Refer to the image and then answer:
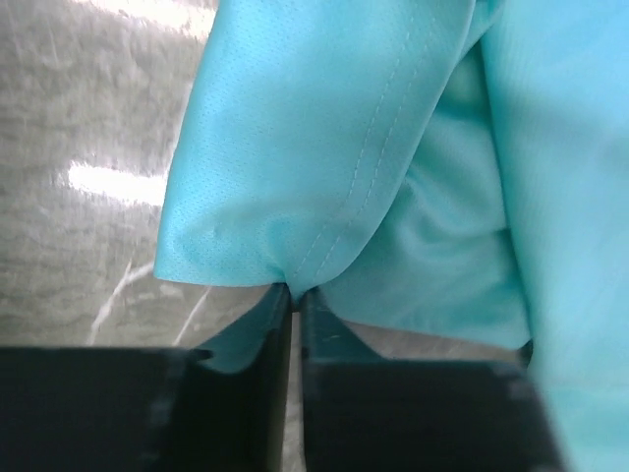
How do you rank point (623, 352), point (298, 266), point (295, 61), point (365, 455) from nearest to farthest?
point (365, 455)
point (295, 61)
point (298, 266)
point (623, 352)

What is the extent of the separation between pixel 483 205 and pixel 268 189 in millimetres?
80

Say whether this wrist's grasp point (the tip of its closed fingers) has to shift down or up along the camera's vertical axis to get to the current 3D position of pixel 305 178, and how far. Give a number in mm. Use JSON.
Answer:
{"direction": "up", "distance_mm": 37}

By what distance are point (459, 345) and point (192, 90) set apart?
150 mm

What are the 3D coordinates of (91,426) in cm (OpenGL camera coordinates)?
(-1.8, -1.5, -3.0)

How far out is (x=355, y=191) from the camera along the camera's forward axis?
0.421 ft

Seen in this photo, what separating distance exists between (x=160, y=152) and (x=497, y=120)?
4.57 inches

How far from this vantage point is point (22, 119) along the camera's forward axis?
0.122m

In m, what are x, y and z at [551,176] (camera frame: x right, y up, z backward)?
(0.084, 0.022, -0.134)

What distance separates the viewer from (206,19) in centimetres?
11.7

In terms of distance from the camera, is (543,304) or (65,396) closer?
(65,396)

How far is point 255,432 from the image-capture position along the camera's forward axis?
6.1cm

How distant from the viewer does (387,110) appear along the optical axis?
12.1 cm

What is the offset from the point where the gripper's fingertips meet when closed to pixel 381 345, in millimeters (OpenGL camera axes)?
(36, -29, -20)

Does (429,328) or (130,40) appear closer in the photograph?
(130,40)

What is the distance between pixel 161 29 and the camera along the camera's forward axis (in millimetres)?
117

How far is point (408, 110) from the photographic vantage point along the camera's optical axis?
0.122 metres

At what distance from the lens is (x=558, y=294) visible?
0.151 meters

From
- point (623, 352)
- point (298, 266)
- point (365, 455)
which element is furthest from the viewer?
point (623, 352)

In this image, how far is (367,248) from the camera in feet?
0.473

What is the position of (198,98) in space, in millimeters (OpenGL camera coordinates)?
(-34, 42, -114)

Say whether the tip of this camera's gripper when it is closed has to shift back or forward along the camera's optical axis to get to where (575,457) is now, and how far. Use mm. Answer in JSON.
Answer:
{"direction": "forward", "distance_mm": 32}

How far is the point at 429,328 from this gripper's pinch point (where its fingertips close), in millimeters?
61

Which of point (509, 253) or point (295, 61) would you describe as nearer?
point (295, 61)

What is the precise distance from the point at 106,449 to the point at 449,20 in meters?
0.129

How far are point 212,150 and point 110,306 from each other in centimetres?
7.8

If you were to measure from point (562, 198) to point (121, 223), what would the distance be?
159 mm
